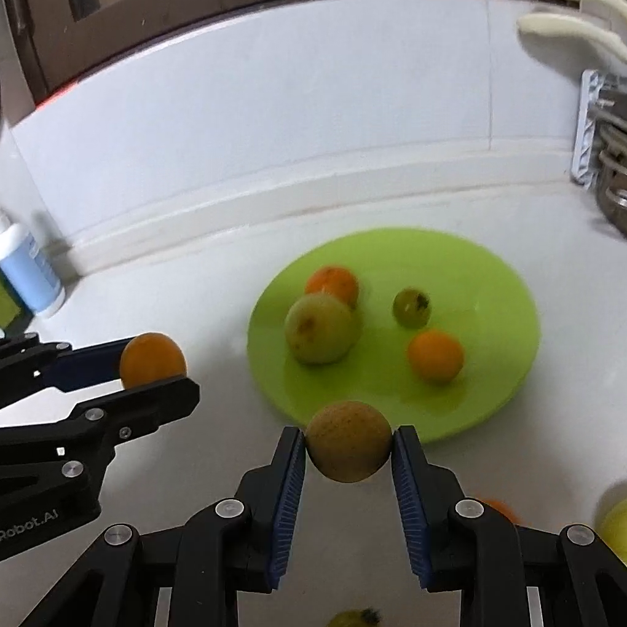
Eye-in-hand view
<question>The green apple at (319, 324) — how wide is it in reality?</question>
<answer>4.9 cm</answer>
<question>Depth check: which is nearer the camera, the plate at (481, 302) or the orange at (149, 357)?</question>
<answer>The orange</answer>
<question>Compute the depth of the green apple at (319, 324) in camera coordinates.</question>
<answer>24.3 cm</answer>
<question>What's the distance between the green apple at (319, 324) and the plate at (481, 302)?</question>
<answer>13.3 cm</answer>
